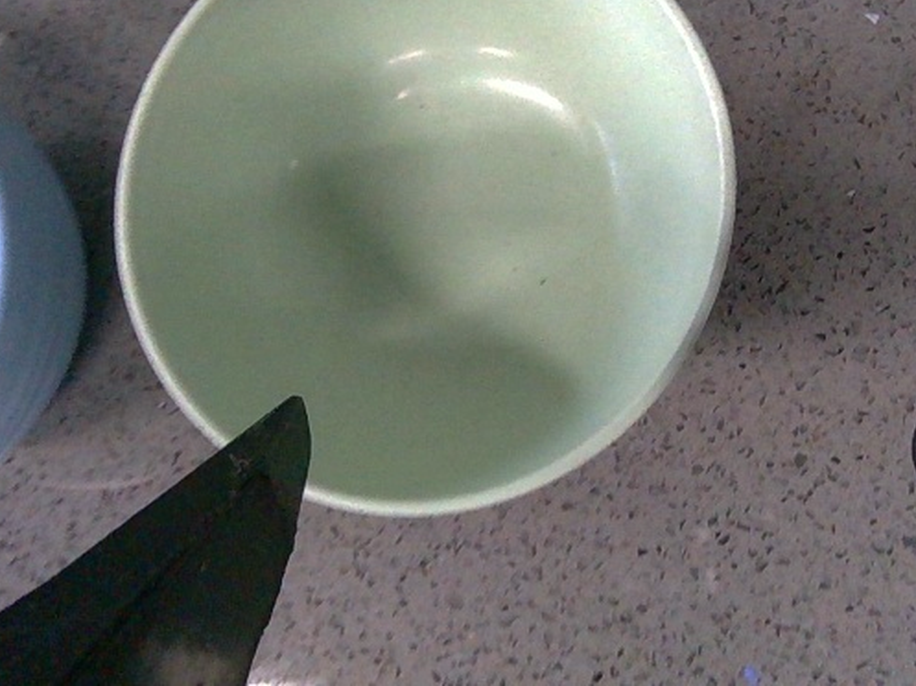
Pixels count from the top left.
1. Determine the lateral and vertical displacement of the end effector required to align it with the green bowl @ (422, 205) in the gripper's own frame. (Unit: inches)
It's 1.6in left and 0.9in down in the gripper's frame.
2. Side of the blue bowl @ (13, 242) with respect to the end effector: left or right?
Left, judging by the image.
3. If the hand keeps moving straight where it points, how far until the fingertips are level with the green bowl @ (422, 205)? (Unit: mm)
The green bowl @ (422, 205): 111mm.
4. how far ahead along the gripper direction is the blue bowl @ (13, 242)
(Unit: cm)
About 7.0cm along the axis.
